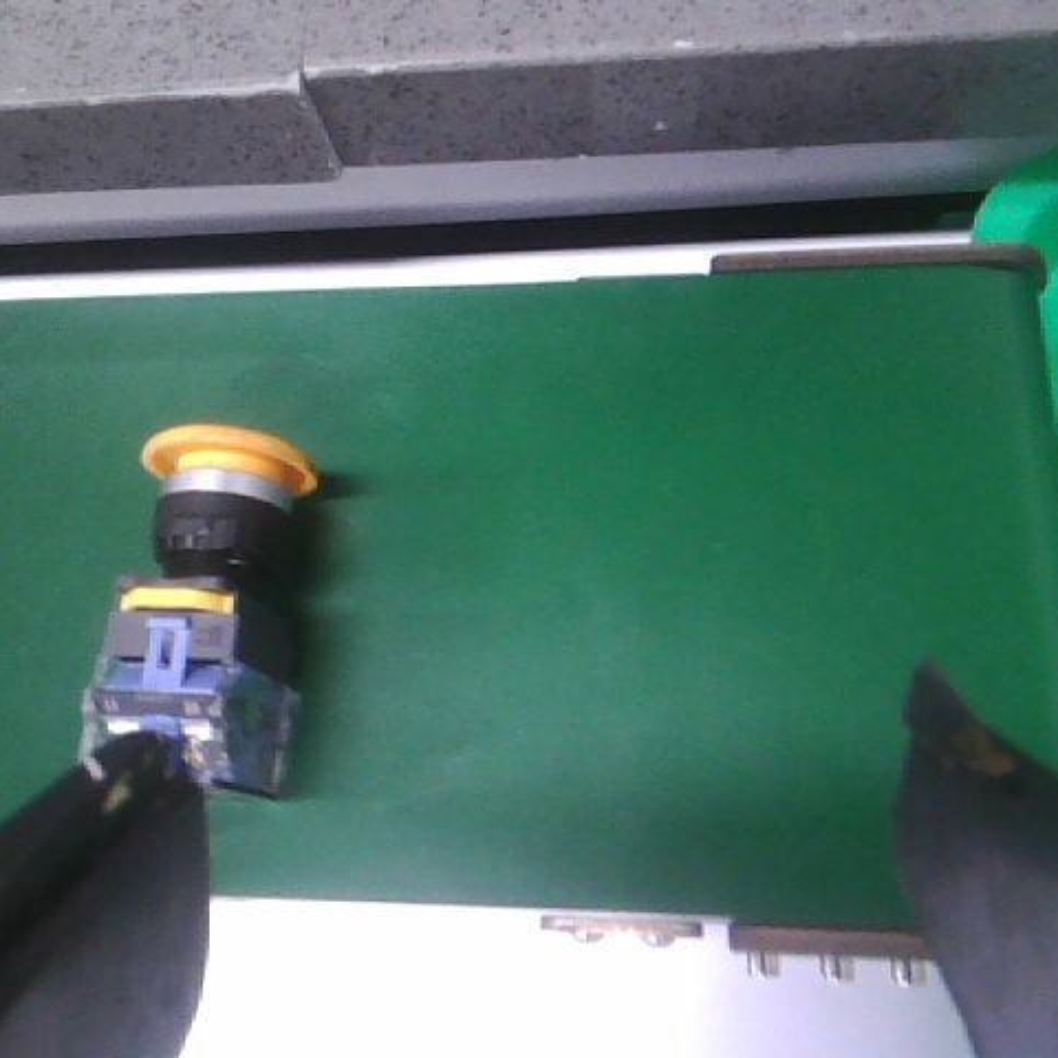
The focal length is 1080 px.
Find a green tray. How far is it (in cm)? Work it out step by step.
Location: (651, 534)
Opposite edges: (435, 290), (467, 900)
Apparent span = √((467 − 435)² + (900 − 290)²) = 611 px
True span ≈ 14.5 cm
Distance from the camera = focal length × true span ÷ apparent span = 1080 × 14.5 ÷ 611 = 25.6 cm
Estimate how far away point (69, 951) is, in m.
0.088
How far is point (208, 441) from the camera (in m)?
0.236
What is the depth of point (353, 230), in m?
0.337
